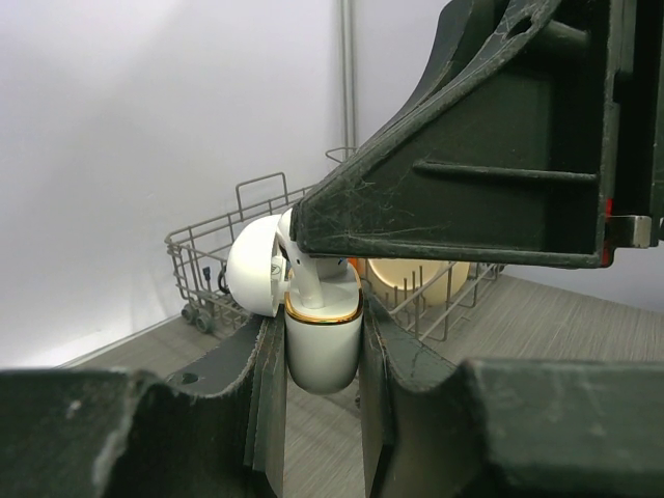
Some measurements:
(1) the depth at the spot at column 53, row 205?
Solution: 586 mm.
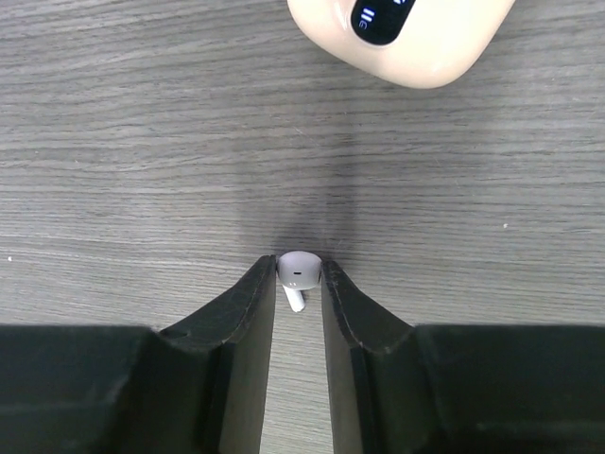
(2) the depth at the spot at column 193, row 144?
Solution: 139 mm.
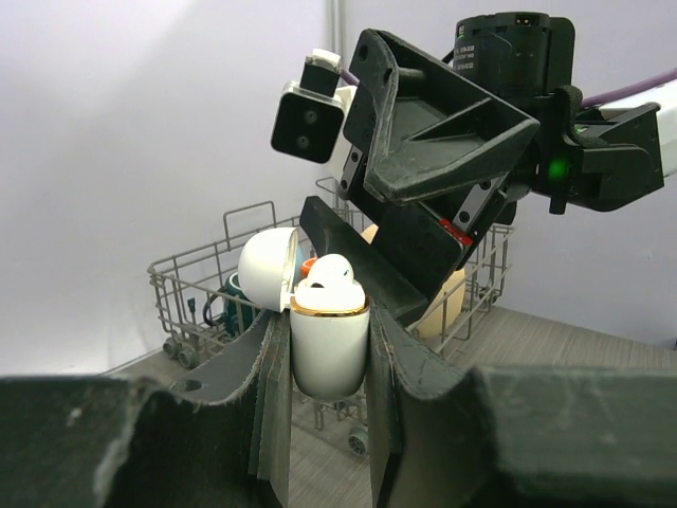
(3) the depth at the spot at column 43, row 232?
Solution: 576 mm.
